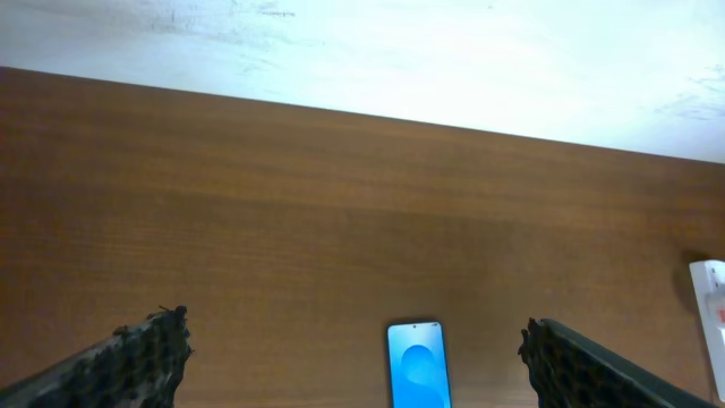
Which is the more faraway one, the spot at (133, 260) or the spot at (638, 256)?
the spot at (638, 256)
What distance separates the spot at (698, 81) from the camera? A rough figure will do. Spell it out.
forty-six centimetres
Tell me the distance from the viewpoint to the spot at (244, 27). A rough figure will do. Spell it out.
forty-one centimetres
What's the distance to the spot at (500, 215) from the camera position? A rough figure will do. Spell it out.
fifty-six centimetres
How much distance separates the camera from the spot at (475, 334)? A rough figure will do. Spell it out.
fifty centimetres
